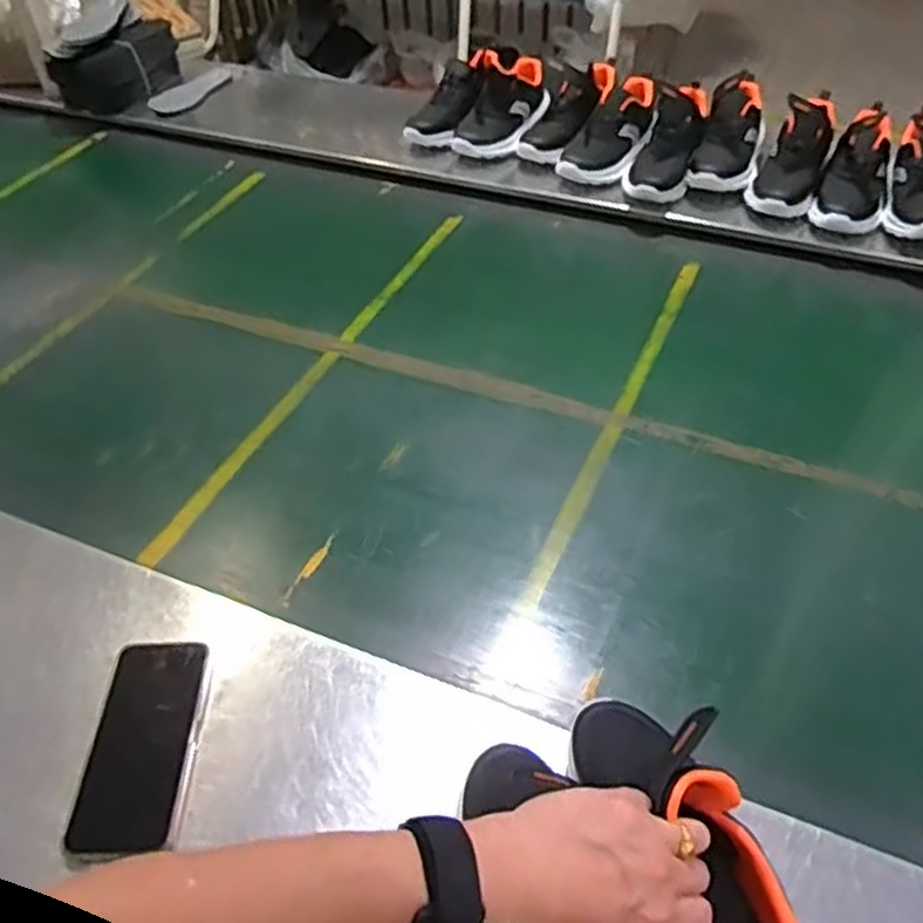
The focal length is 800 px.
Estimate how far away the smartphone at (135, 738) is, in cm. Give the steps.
Opposite edges: (174, 642), (109, 859)
Real size parallel to the image plane ≈ 17.0 cm
Size in the image = √((174 - 109)² + (859 - 642)²) = 227 px
Distance = focal length × real size / size in the image = 800 × 17.0 / 227 = 59.9 cm
